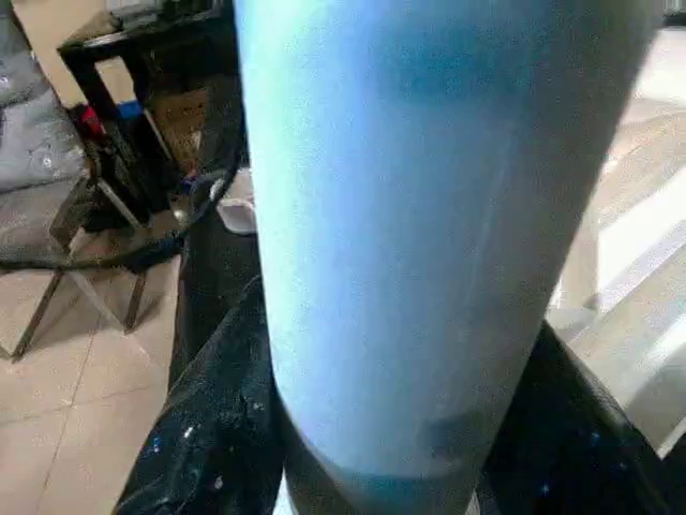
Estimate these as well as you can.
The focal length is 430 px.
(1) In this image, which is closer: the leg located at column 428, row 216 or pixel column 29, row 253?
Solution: the leg located at column 428, row 216
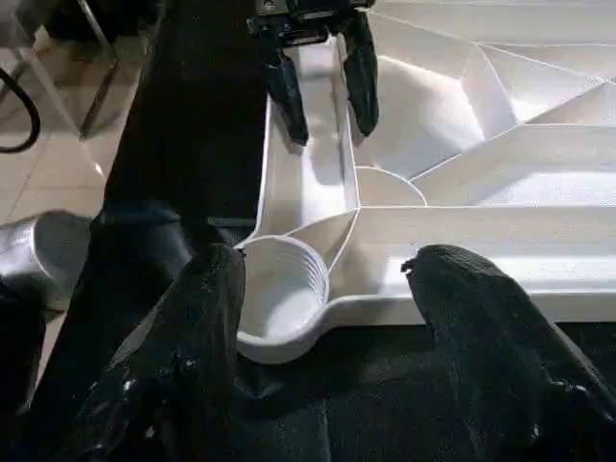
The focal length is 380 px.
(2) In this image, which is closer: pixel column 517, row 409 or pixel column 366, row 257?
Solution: pixel column 517, row 409
